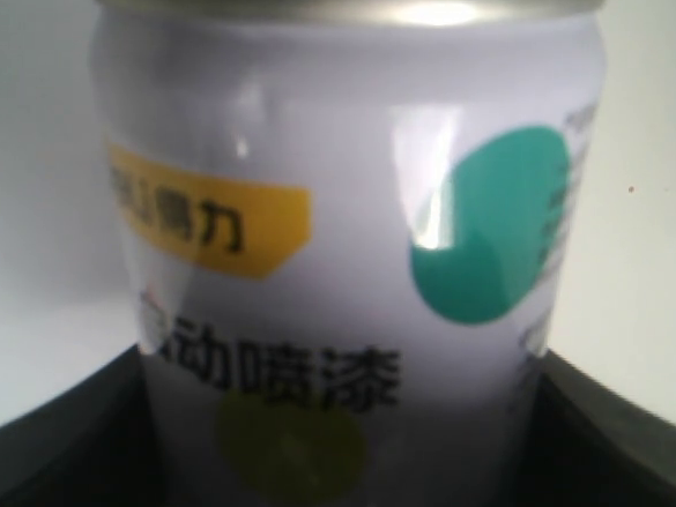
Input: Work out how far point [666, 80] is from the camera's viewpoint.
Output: 32 cm.
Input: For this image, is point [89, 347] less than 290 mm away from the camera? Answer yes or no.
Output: Yes.
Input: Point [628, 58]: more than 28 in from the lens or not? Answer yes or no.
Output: No.
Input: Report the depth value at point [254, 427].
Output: 7 cm.
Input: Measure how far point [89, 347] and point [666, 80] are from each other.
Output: 33 cm.
